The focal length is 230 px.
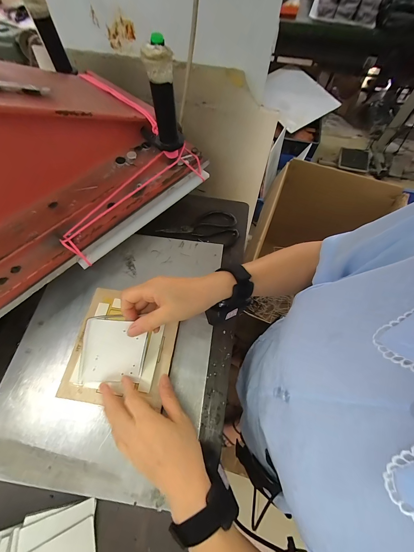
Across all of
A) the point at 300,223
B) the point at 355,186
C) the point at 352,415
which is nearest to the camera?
the point at 352,415

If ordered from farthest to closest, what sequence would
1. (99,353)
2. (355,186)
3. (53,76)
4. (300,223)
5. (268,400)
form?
1. (300,223)
2. (355,186)
3. (53,76)
4. (99,353)
5. (268,400)

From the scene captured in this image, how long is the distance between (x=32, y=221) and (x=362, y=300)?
464 mm

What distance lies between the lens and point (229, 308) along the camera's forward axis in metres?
0.36

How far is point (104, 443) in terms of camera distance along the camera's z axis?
1.116 ft

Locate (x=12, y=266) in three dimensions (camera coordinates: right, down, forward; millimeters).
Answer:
(-292, -14, 352)

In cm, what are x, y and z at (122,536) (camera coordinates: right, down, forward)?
(-11.6, 35.6, 32.0)

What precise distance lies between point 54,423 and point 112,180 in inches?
15.77

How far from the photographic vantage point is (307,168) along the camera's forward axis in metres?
1.08

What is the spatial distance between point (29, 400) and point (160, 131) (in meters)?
0.47

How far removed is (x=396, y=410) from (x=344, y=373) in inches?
1.78

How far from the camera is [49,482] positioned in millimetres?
318

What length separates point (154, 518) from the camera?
13.09 inches

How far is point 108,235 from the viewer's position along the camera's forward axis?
1.354 feet

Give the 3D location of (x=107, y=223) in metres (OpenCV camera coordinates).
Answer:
(-0.171, -0.089, 0.401)

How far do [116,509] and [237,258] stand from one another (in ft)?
1.50

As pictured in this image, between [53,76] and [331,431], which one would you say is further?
[53,76]

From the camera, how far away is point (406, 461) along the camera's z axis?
0.473ft

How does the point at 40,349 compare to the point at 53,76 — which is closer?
the point at 40,349

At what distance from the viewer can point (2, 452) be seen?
33.1 centimetres

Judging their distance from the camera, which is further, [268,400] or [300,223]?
[300,223]

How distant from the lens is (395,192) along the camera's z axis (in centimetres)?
106.9

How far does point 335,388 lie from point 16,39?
120.8 centimetres
